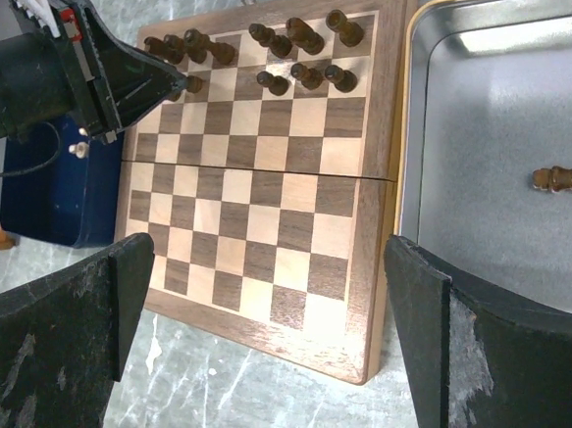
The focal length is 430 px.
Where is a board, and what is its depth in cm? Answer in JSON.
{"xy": [260, 170], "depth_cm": 34.9}
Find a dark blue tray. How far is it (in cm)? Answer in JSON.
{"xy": [58, 203], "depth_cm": 55.2}
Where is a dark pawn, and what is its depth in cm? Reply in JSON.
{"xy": [269, 80], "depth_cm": 32.1}
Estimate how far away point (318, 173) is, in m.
0.319
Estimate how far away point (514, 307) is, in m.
0.079
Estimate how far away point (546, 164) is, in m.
0.259
